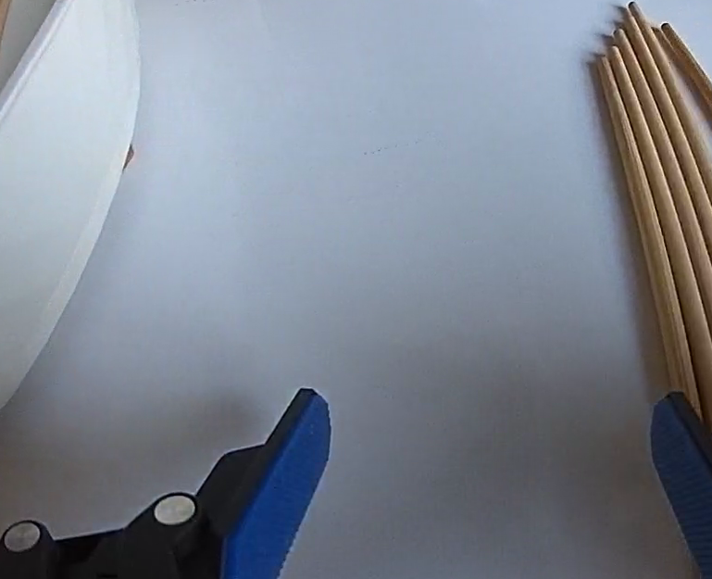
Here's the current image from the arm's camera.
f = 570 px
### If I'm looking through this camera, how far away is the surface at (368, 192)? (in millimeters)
It's about 179 mm away.

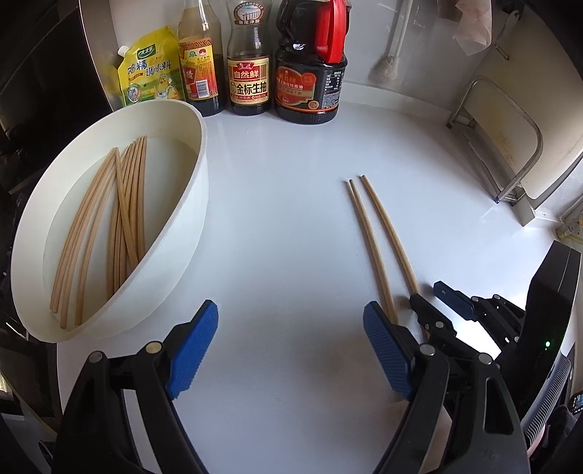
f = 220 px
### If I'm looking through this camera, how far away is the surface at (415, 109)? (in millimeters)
It's about 344 mm away.

